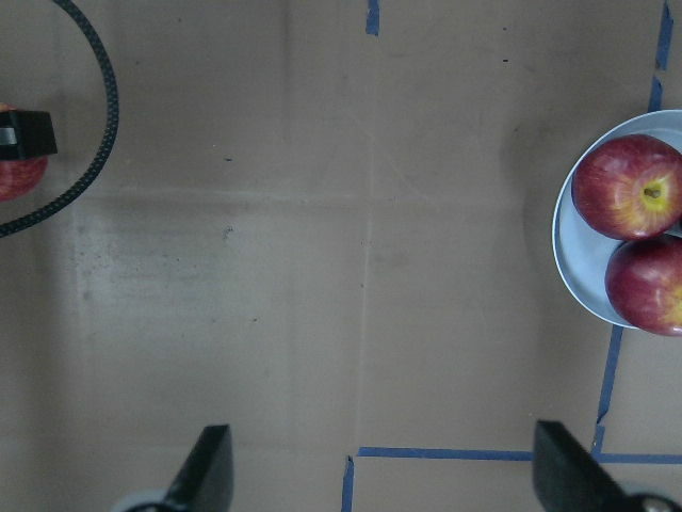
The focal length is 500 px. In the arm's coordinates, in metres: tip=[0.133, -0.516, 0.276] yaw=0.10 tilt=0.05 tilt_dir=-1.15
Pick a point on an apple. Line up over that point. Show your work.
Apple: at (626, 191)
Going straight down, the gripper lands at: (354, 275)
Offset right in the picture ≈ 0.193 m
Offset up in the picture ≈ 0.070 m
Picture right, in the arm's axes = (cos(yaw), sin(yaw)) = (cos(0.10), sin(0.10)) = (0.995, 0.100)
Picture up, in the arm's axes = (-sin(yaw), cos(yaw)) = (-0.100, 0.995)
Move = offset right · picture right + offset up · picture up = 0.193 · (0.995, 0.100) + 0.070 · (-0.100, 0.995) = (0.185, 0.089) m
Target = tip + move = (0.133, -0.516) + (0.185, 0.089) = (0.318, -0.427) m
Distance to move = √(0.185² + 0.089²) = 0.205 m
Already lined up (within 0.02 m)? 0.205 ≥ 0.02, so no
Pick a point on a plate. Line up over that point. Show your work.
Plate: at (583, 251)
Going straight down, the gripper lands at: (354, 275)
Offset right in the picture ≈ 0.199 m
Offset up in the picture ≈ 0.017 m
Picture right, in the arm's axes = (cos(yaw), sin(yaw)) = (cos(0.10), sin(0.10)) = (0.995, 0.100)
Picture up, in the arm's axes = (-sin(yaw), cos(yaw)) = (-0.100, 0.995)
Move = offset right · picture right + offset up · picture up = 0.199 · (0.995, 0.100) + 0.017 · (-0.100, 0.995) = (0.196, 0.037) m
Target = tip + move = (0.133, -0.516) + (0.196, 0.037) = (0.329, -0.479) m
Distance to move = √(0.196² + 0.037²) = 0.199 m
Already lined up (within 0.02 m)? 0.199 ≥ 0.02, so no
